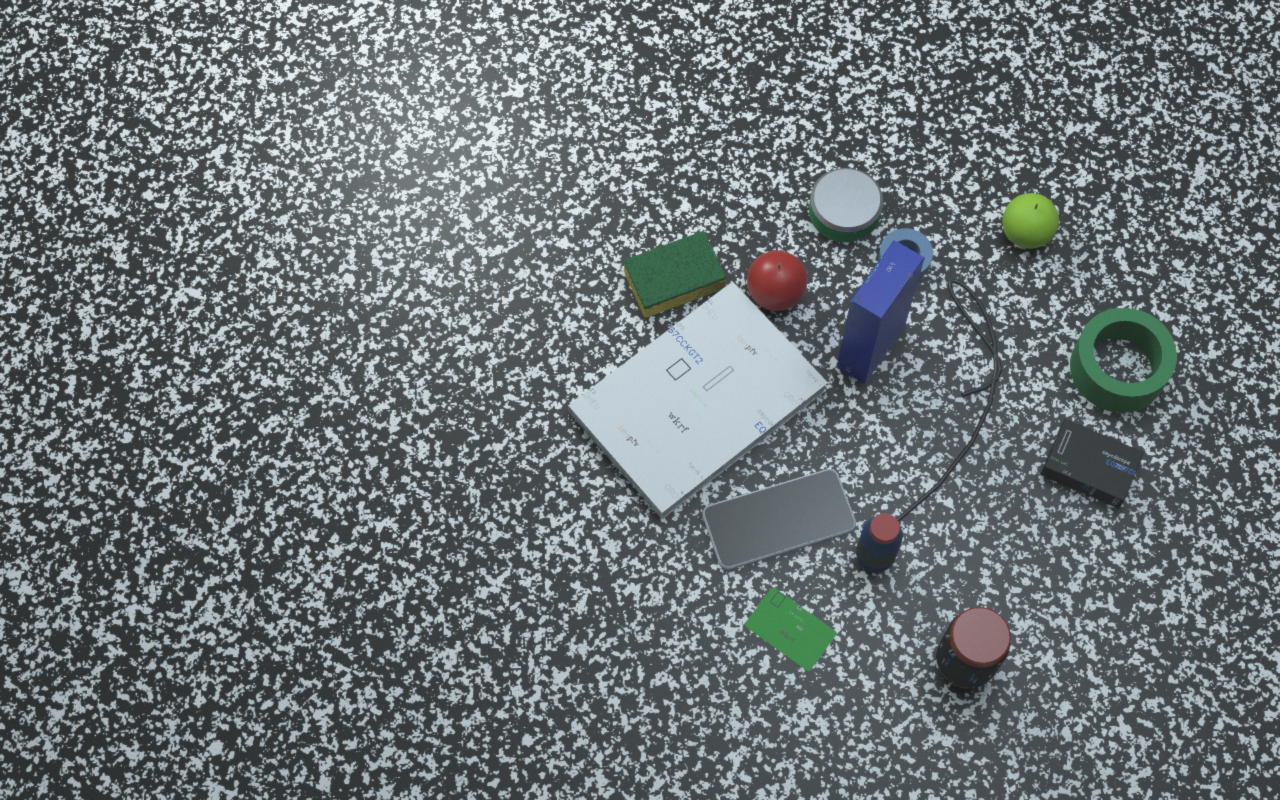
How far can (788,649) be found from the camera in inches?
74.26

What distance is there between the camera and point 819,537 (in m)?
1.926

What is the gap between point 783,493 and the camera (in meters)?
1.946

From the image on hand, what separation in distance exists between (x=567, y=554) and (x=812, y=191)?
0.518m

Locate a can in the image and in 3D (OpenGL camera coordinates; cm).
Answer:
[845, 205], at (23.9, 22.7, -205.4)

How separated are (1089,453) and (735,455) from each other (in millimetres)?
389

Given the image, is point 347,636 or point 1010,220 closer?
point 347,636

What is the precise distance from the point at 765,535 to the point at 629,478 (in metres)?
0.164

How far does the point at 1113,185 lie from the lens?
2.097 meters

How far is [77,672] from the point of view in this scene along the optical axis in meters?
1.891

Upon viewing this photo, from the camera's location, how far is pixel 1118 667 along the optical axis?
1873 millimetres

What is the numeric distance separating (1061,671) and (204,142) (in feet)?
3.867

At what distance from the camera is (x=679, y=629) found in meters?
1.898

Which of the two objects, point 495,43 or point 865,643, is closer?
point 865,643

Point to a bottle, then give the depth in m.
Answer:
(879, 543), 1.850 m

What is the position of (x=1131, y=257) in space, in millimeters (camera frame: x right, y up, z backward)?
(574, 167, -2060)

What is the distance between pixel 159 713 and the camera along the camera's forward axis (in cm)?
187.2

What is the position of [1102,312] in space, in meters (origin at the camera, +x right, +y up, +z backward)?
(0.520, 0.098, -1.981)

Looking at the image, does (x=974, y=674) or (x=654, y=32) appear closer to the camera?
(x=974, y=674)
